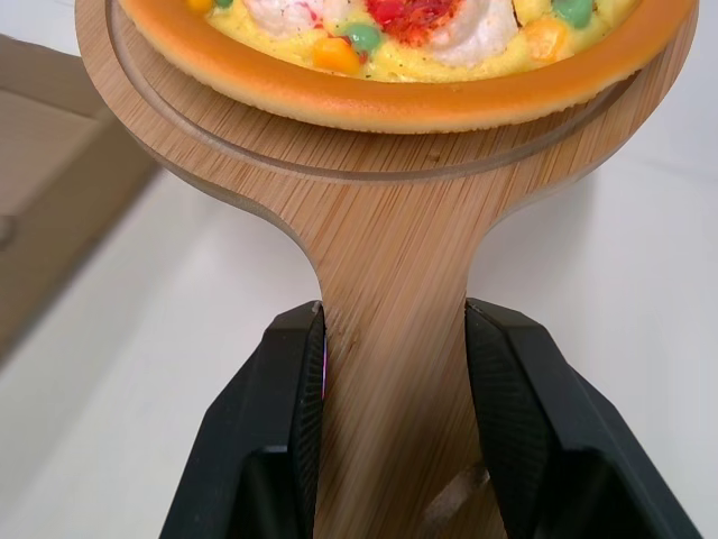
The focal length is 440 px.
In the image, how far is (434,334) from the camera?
9.5 cm

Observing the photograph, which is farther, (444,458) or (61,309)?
(61,309)

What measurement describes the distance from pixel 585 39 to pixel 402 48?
0.048m

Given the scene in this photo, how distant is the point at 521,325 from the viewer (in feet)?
0.251

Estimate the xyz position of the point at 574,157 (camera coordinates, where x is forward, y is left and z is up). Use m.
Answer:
(0.113, -0.056, 0.030)

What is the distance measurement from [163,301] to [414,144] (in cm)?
14.8

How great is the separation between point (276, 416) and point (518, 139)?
0.091 metres

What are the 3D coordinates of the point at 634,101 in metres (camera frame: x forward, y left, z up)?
(0.118, -0.075, 0.046)

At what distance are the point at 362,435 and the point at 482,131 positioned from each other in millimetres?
78

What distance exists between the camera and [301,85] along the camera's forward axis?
94 millimetres

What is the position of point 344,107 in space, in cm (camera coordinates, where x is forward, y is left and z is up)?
(9.2, 0.3, 3.5)

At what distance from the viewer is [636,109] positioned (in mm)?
117

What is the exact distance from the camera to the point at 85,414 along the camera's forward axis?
7.11 inches

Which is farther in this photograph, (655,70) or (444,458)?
(655,70)

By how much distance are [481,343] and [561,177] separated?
0.054 meters

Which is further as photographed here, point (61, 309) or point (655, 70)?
point (61, 309)

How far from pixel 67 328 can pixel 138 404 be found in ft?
0.168

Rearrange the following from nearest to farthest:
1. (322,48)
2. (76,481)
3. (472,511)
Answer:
1. (472,511)
2. (322,48)
3. (76,481)

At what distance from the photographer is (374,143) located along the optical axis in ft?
0.364

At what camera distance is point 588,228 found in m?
0.210

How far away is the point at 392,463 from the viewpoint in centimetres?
8.5

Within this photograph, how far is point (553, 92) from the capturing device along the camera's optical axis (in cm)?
9.4

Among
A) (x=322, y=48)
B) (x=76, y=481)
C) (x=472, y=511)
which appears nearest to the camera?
(x=472, y=511)
